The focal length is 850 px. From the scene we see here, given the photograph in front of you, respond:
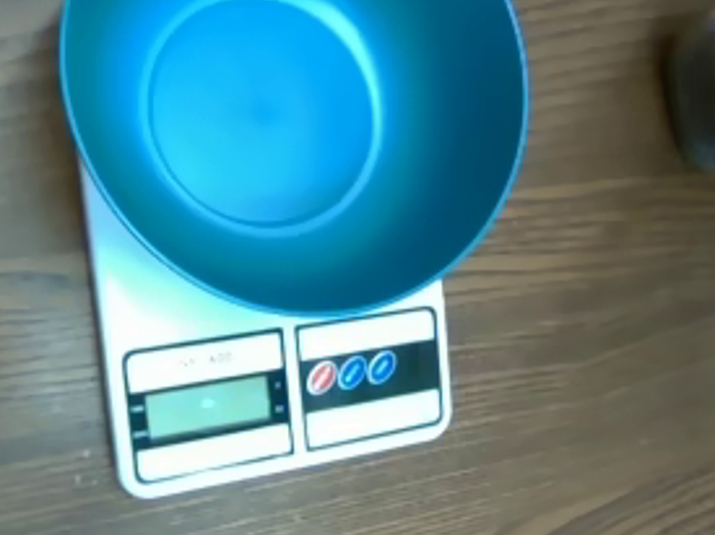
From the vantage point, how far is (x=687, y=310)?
47.1cm

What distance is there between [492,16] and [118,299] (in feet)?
0.592

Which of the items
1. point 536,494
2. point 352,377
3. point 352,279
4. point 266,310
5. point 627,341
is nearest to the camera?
point 266,310

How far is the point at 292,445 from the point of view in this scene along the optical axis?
36.3cm

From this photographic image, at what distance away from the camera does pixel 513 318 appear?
0.428 metres

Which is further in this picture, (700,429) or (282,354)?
(700,429)

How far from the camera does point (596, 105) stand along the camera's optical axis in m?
0.456

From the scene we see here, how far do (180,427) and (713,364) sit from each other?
0.301 metres

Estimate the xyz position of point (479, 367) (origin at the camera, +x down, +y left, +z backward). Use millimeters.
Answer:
(49, -60, -418)

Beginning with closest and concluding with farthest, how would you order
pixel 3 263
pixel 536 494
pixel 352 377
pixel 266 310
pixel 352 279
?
pixel 266 310 < pixel 352 279 < pixel 3 263 < pixel 352 377 < pixel 536 494

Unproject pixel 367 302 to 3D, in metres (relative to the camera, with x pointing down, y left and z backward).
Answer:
(0.012, -0.003, -0.290)

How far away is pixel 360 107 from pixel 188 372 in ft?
0.432

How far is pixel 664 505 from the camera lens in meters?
0.457

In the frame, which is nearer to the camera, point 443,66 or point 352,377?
point 443,66

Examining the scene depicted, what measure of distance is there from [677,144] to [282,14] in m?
0.247

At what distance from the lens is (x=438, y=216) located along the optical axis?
325 mm

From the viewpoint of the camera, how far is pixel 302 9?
0.350 metres

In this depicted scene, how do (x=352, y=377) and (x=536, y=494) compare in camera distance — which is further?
(x=536, y=494)

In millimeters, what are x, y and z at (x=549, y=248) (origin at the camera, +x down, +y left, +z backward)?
(-10, -98, -439)

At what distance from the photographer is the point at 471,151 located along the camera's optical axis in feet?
1.078

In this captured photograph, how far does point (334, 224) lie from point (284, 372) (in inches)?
2.65

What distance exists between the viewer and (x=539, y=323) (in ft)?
1.421

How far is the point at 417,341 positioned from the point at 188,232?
0.123 meters
